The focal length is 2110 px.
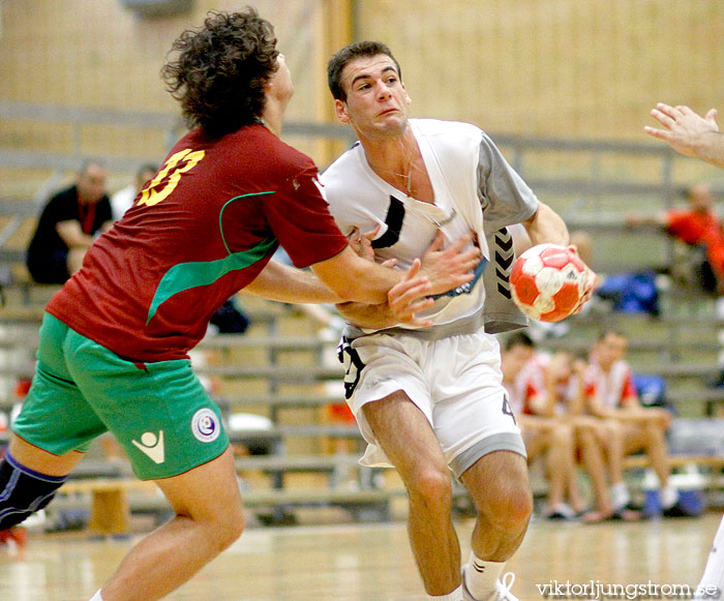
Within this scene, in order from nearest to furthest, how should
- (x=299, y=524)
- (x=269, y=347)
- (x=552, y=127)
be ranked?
1. (x=299, y=524)
2. (x=269, y=347)
3. (x=552, y=127)

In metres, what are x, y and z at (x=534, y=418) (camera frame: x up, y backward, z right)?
(-0.95, -16.95, 1.38)

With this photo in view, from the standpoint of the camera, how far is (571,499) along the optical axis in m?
16.9

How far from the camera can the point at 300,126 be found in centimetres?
2094

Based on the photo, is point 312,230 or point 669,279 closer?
point 312,230

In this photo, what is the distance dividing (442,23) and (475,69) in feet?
2.73

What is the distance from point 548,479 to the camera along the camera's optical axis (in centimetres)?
1684

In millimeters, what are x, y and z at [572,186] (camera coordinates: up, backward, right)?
(1284, -23859, 2375)

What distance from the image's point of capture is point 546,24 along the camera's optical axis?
26437mm

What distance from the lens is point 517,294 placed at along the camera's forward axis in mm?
7266

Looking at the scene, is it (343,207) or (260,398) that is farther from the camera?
(260,398)

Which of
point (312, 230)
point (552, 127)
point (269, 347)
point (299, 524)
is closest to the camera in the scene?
point (312, 230)

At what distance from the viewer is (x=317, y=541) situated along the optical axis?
14305 mm

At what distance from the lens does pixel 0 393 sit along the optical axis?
19391 mm

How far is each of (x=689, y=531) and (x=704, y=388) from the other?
19.7 ft

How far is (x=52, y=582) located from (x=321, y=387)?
965cm

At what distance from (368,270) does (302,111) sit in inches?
854

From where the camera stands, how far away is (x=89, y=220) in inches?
675

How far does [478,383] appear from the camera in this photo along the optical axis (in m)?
7.58

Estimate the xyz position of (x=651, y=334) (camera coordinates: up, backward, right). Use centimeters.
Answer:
(-36, -2236, 306)

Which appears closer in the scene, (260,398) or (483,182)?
(483,182)

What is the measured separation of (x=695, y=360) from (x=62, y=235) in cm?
811

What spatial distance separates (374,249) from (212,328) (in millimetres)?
11035
